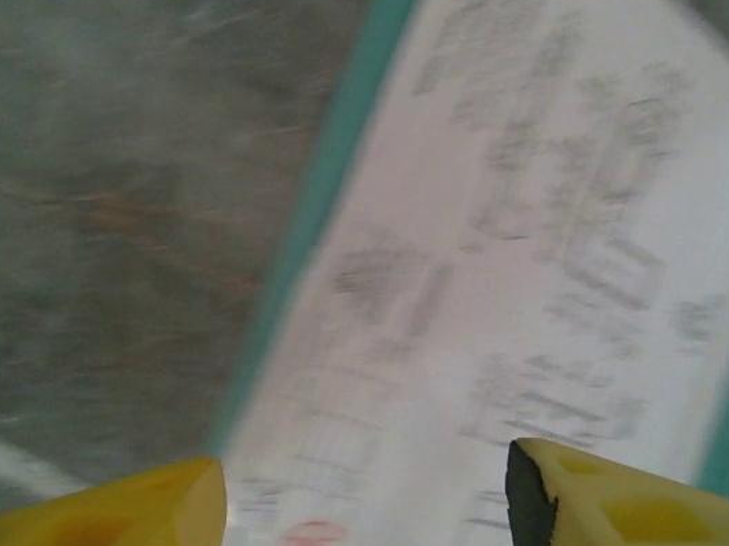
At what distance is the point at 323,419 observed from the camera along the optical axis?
0.564ft

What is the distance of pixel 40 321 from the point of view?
0.137m

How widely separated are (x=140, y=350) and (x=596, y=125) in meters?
0.175

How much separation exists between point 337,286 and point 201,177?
0.052 meters

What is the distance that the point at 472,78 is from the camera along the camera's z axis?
178 millimetres

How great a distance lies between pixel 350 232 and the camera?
16.8 centimetres

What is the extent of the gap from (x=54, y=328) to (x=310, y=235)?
0.241 feet

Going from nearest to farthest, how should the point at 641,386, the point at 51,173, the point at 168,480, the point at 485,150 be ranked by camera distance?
the point at 168,480, the point at 51,173, the point at 485,150, the point at 641,386

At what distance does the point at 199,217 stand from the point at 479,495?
5.60 inches

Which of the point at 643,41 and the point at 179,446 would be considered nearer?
the point at 179,446

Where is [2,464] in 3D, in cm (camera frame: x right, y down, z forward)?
(-9.3, 4.9, 13.7)

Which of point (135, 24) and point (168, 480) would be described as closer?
point (168, 480)

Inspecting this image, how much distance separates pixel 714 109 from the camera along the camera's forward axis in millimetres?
225

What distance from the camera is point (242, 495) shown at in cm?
16.4

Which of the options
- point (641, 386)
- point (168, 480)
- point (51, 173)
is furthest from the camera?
point (641, 386)

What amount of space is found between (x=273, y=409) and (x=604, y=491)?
11.2 cm

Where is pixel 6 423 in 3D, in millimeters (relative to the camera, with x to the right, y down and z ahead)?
(-92, 39, 136)

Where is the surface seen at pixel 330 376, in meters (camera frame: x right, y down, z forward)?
(-0.011, 0.033, 0.171)

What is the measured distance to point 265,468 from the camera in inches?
6.54

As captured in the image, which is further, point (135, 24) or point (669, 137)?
point (669, 137)

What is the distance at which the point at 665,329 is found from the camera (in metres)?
0.229

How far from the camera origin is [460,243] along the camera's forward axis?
18.4cm

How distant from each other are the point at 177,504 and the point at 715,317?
0.813ft
